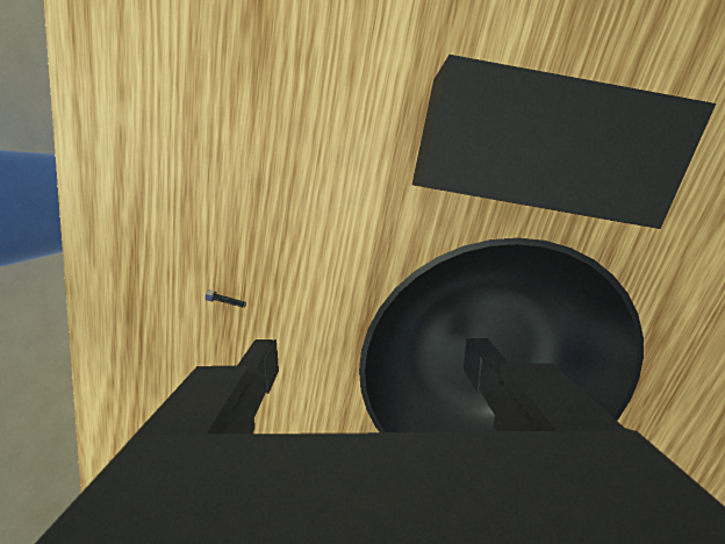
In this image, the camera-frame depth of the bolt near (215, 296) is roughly 18.0 centimeters.
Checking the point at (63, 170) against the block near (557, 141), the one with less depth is the block near (557, 141).
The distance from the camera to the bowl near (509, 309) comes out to 17.8 centimeters.
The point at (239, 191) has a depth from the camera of 16.8 centimeters.
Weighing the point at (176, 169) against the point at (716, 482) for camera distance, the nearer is the point at (176, 169).
